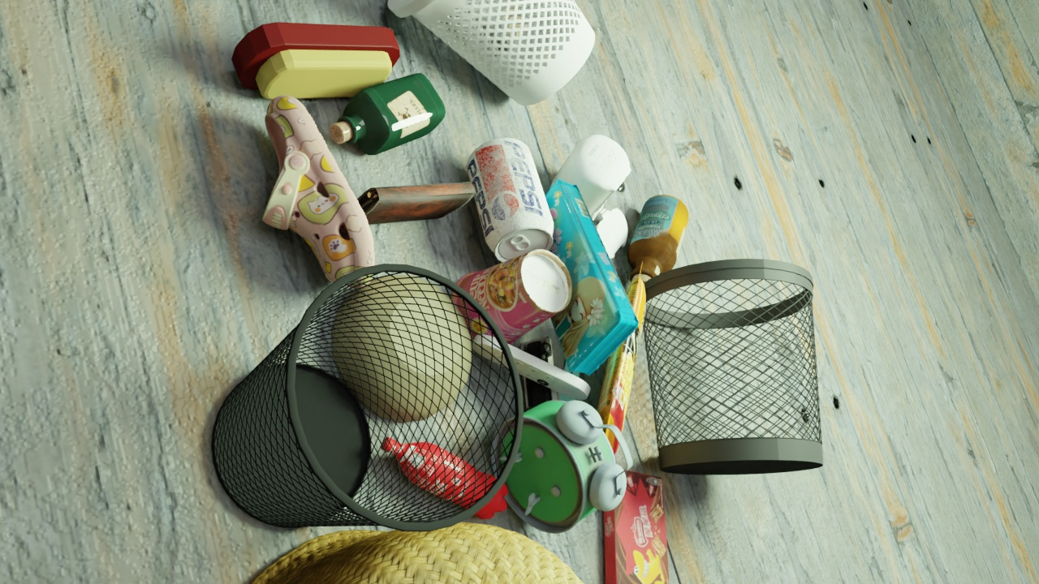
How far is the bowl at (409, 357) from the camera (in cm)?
74.1
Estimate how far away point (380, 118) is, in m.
0.772
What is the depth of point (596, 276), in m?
0.816
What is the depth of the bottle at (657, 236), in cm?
102.9
